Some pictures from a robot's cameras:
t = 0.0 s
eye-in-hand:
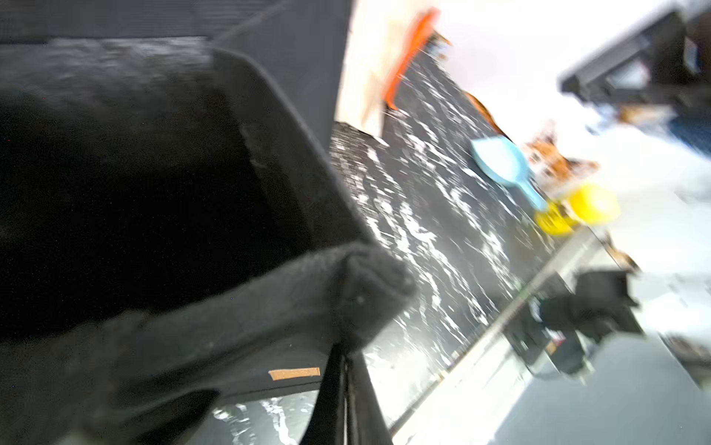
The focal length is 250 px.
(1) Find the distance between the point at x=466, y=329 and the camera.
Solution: About 41.9 cm.
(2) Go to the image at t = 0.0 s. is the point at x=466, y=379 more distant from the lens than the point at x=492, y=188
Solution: No.
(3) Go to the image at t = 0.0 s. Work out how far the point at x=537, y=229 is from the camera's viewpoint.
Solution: About 56.2 cm.
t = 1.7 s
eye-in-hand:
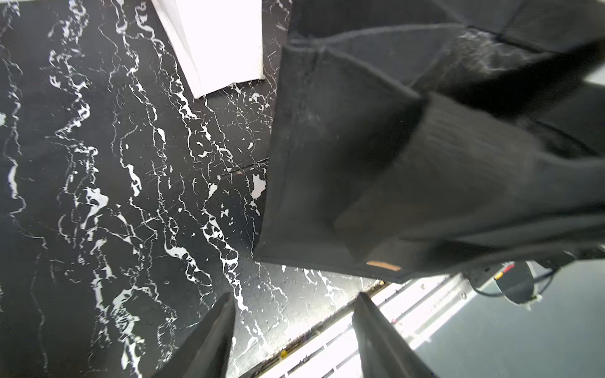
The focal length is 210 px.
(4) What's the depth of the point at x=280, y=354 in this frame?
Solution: About 29.2 cm.
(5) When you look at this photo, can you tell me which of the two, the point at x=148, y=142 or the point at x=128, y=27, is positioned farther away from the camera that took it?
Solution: The point at x=128, y=27.
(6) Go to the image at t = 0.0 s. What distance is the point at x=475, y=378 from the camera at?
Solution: About 39.0 cm.
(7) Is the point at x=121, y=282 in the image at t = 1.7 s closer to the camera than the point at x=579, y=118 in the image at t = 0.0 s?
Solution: Yes.
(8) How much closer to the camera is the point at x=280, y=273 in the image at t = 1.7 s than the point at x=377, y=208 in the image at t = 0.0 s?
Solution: 13.7 cm.
